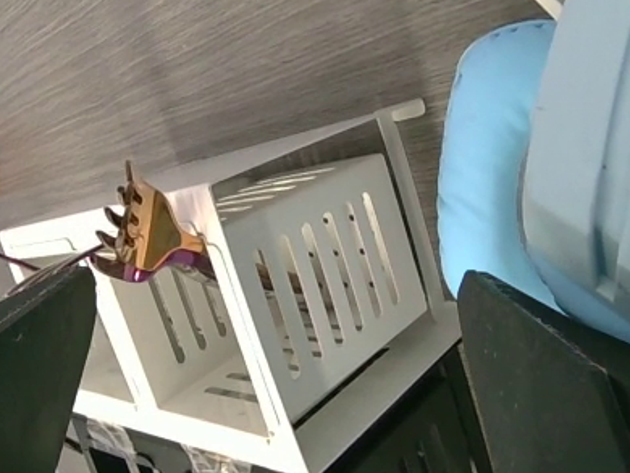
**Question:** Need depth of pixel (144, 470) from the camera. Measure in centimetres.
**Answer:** The depth is 37.0 cm.

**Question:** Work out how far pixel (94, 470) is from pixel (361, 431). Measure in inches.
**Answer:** About 7.5 in apart.

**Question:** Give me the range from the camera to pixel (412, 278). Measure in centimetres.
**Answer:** The depth is 28.9 cm.

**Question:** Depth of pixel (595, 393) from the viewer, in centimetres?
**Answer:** 8.7 cm from the camera.

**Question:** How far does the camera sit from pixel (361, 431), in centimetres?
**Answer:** Roughly 23.8 cm.

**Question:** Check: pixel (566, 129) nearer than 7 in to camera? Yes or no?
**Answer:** Yes

